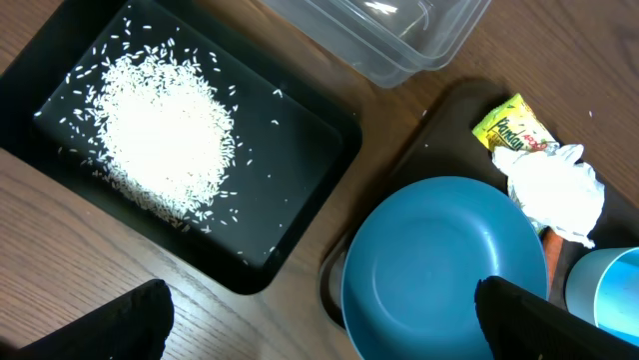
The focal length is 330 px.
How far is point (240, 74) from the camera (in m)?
0.32
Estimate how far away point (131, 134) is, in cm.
30.2
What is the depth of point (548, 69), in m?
0.37
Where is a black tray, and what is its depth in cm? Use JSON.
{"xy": [303, 150], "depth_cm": 32.5}
